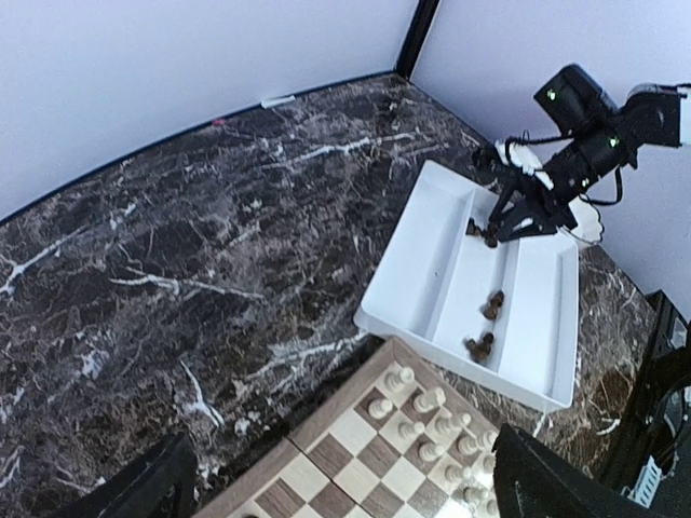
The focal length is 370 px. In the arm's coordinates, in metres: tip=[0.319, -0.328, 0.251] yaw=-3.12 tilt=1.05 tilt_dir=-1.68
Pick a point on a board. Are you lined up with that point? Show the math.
Board: pixel (349, 461)
Going straight down, the gripper lands at: (286, 477)
Error right in the image ~ 0.051 m
Error up in the image ~ 0.016 m
Image right, in the arm's axes = (cos(yaw), sin(yaw)) = (cos(-3.12), sin(-3.12)) = (-1.000, -0.022)
Image up, in the arm's axes = (-sin(yaw), cos(yaw)) = (0.022, -1.000)
Move = error right * image right + error up * image up = 0.051 * (-1.000, -0.022) + 0.016 * (0.022, -1.000) = (-0.051, -0.017) m
Target = tip + move = (0.319, -0.328) + (-0.051, -0.017) = (0.268, -0.345) m
Distance to move = sqrt((-0.051)**2 + (-0.017)**2) = 0.054 m
Lined up (within 0.02 m)? 0.054 >= 0.02, so no
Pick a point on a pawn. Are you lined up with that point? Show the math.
Pawn: pixel (430, 399)
Going straight down, the gripper lands at: (286, 477)
Error right in the image ~ 0.115 m
Error up in the image ~ 0.064 m
Image right, in the arm's axes = (cos(yaw), sin(yaw)) = (cos(-3.12), sin(-3.12)) = (-1.000, -0.022)
Image up, in the arm's axes = (-sin(yaw), cos(yaw)) = (0.022, -1.000)
Move = error right * image right + error up * image up = 0.115 * (-1.000, -0.022) + 0.064 * (0.022, -1.000) = (-0.114, -0.067) m
Target = tip + move = (0.319, -0.328) + (-0.114, -0.067) = (0.205, -0.395) m
Distance to move = sqrt((-0.114)**2 + (-0.067)**2) = 0.132 m
Lined up (within 0.02 m)? 0.132 >= 0.02, so no
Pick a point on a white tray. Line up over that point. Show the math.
White tray: pixel (437, 274)
Going straight down, the gripper lands at: (286, 477)
Error right in the image ~ 0.170 m
Error up in the image ~ 0.226 m
Image right, in the arm's axes = (cos(yaw), sin(yaw)) = (cos(-3.12), sin(-3.12)) = (-1.000, -0.022)
Image up, in the arm's axes = (-sin(yaw), cos(yaw)) = (0.022, -1.000)
Move = error right * image right + error up * image up = 0.170 * (-1.000, -0.022) + 0.226 * (0.022, -1.000) = (-0.165, -0.230) m
Target = tip + move = (0.319, -0.328) + (-0.165, -0.230) = (0.154, -0.558) m
Distance to move = sqrt((-0.165)**2 + (-0.230)**2) = 0.283 m
Already lined up (within 0.02 m)? 0.283 >= 0.02, so no
